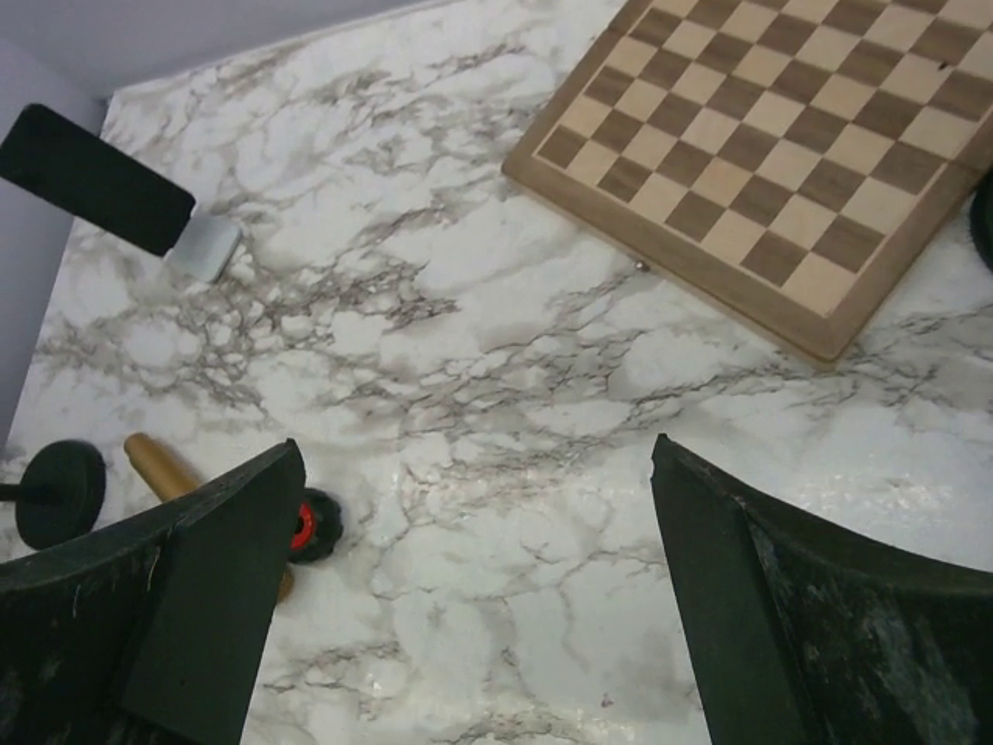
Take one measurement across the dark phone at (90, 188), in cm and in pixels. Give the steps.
Physical size ≈ 6.8 cm
Endpoints: (76, 214), (113, 147)
Size in the image = √((113 − 76)² + (214 − 147)²) = 77 px
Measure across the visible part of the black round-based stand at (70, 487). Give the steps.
Physical size ≈ 10.0 cm
Endpoints: (15, 516), (105, 469)
Size in the image = √((105 − 15)² + (516 − 469)²) = 102 px
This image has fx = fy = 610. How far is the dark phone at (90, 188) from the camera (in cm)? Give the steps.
Depth = focal length × physical size ÷ size in the image = 610 × 6.8 ÷ 77 = 53.9 cm
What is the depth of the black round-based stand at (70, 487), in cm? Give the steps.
Depth = focal length × physical size ÷ size in the image = 610 × 10.0 ÷ 102 = 59.8 cm
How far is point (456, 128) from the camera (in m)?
0.552
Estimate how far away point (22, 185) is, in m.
0.512
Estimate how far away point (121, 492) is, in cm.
58.7
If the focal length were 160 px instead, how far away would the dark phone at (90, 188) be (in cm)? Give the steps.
Depth = focal length × physical size ÷ size in the image = 160 × 6.8 ÷ 77 = 14.1 cm
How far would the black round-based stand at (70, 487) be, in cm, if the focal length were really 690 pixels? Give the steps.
Depth = focal length × physical size ÷ size in the image = 690 × 10.0 ÷ 102 = 67.6 cm
